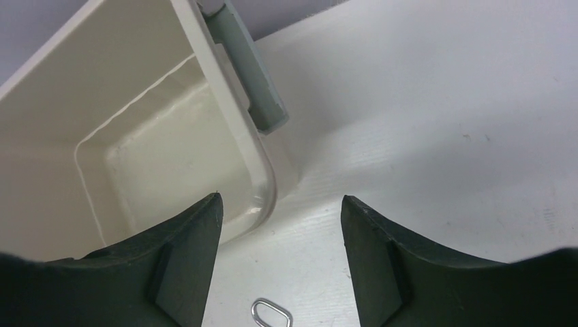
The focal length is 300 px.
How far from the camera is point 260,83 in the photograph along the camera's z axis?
22.1 cm

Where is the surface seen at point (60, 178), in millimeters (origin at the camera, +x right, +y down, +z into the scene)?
(-270, 19, 348)

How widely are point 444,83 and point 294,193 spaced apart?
0.589 feet

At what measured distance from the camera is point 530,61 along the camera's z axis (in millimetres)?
248

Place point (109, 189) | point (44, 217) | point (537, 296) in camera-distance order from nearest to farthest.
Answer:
point (537, 296)
point (44, 217)
point (109, 189)

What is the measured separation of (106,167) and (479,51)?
460 millimetres

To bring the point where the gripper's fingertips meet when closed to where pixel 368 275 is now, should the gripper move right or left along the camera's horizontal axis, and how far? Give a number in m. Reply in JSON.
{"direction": "right", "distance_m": 0.031}

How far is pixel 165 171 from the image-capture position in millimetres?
378

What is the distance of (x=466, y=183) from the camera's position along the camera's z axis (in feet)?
0.861

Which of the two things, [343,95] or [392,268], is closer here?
[392,268]

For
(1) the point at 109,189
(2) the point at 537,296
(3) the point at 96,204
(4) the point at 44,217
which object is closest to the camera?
(2) the point at 537,296

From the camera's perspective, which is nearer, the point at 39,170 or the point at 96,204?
the point at 39,170

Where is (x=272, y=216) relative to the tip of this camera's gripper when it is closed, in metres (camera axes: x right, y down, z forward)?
(-0.013, 0.040, 0.177)

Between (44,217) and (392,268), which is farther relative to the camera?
(44,217)

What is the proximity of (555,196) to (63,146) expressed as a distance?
50.9 cm

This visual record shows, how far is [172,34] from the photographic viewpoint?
0.277 meters

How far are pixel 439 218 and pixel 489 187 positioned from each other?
0.164 feet

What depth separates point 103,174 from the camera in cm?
40.1

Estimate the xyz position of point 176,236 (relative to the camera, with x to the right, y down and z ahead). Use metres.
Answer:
(-0.033, 0.022, 0.088)

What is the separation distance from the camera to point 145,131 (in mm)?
390

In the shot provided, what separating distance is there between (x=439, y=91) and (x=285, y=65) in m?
0.158

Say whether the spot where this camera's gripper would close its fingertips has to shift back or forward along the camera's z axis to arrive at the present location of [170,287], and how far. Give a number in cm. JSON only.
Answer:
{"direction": "back", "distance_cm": 6.7}

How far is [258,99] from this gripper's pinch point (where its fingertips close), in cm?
10.0

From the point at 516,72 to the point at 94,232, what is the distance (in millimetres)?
472

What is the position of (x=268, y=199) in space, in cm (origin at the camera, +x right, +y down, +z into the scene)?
(-1.1, 2.1, 17.4)

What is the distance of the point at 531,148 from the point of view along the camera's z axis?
247mm

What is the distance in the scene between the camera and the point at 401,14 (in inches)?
11.18
